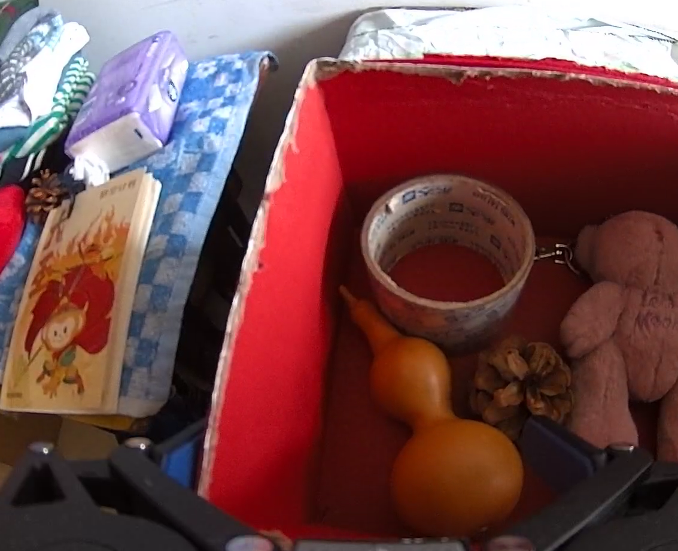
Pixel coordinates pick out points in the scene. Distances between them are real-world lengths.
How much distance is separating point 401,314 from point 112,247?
245 mm

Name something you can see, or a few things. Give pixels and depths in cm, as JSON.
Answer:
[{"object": "picture book", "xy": [82, 301], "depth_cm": 30.9}, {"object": "blue checked towel", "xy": [190, 247], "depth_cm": 33.9}, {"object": "tape roll", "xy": [447, 307], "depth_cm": 18.9}, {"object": "orange gourd", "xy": [453, 481], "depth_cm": 15.9}, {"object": "purple tissue pack", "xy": [130, 97], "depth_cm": 36.2}, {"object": "pine cone", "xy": [522, 379], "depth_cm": 18.5}]

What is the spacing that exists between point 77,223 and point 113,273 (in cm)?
9.3

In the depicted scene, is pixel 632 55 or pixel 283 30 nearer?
pixel 632 55

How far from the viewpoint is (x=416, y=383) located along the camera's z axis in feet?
0.655

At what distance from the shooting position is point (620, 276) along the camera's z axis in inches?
7.91

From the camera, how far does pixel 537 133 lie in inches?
7.63

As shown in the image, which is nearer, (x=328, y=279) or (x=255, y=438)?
(x=255, y=438)

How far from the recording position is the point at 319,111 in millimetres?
197

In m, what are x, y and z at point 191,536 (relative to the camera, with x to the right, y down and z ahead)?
(-0.025, 0.042, 0.061)

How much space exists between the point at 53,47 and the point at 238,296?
0.507 meters

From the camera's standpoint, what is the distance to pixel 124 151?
0.387 m

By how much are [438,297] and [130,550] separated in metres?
0.222

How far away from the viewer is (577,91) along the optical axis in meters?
0.167

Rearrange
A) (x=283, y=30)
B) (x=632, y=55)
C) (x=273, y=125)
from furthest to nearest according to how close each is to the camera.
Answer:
(x=273, y=125) > (x=283, y=30) > (x=632, y=55)

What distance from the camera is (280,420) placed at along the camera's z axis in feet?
0.515

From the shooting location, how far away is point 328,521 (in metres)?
0.201

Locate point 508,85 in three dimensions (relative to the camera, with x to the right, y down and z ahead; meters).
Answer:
(0.072, -0.085, 0.173)
